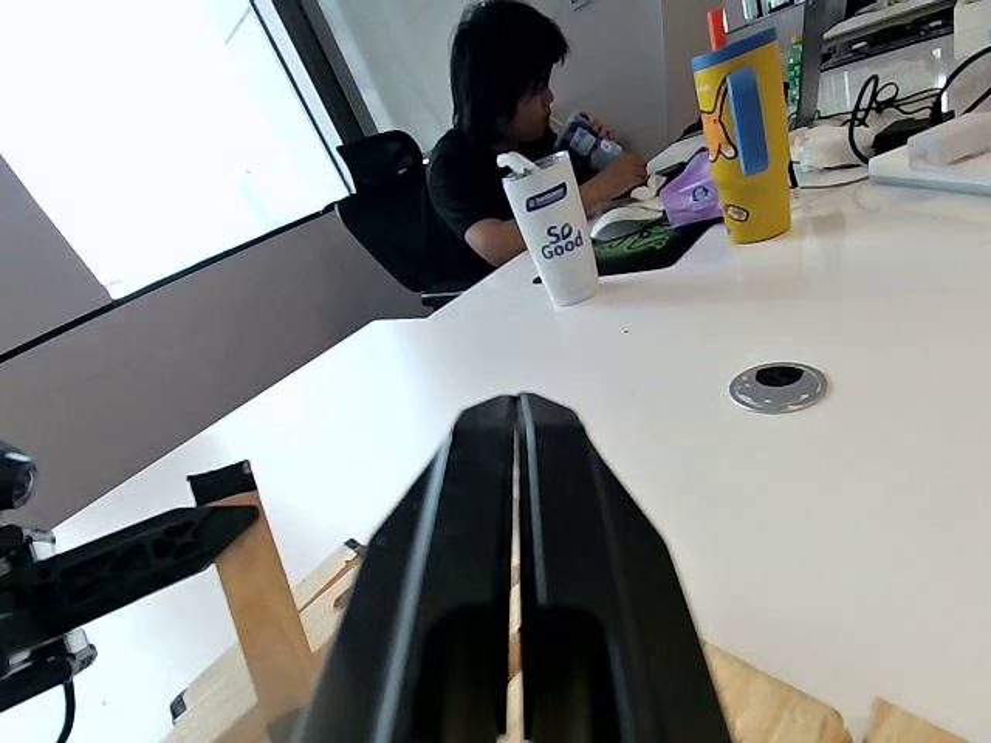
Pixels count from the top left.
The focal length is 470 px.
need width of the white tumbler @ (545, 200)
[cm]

7.6 centimetres.

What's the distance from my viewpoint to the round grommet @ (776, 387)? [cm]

31.6 centimetres.

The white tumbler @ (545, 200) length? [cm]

16.8 centimetres.

